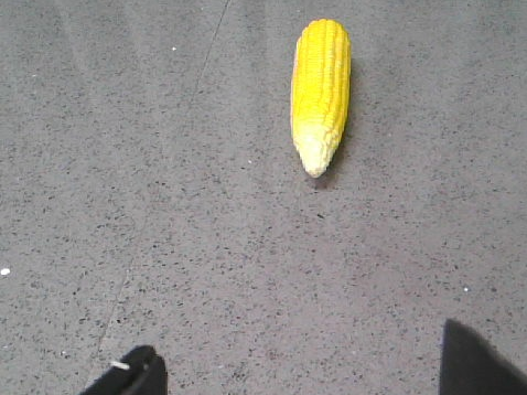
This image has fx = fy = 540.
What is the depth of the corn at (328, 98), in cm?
43.2
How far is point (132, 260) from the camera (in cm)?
36.1
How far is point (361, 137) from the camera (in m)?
0.453
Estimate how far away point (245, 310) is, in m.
0.335
